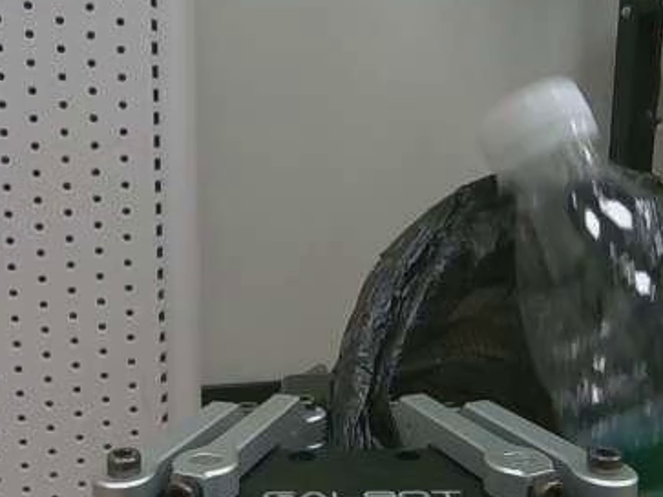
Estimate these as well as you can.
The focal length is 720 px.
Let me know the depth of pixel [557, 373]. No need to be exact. That's 21cm.
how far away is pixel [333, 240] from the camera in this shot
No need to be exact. Estimated at 101cm.
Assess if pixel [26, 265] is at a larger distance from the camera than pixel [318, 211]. Nope.
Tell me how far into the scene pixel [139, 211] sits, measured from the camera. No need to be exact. Somewhere near 43cm.
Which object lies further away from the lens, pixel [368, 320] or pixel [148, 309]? Pixel [148, 309], by depth.
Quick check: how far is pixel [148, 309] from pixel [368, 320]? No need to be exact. Roughly 27cm.
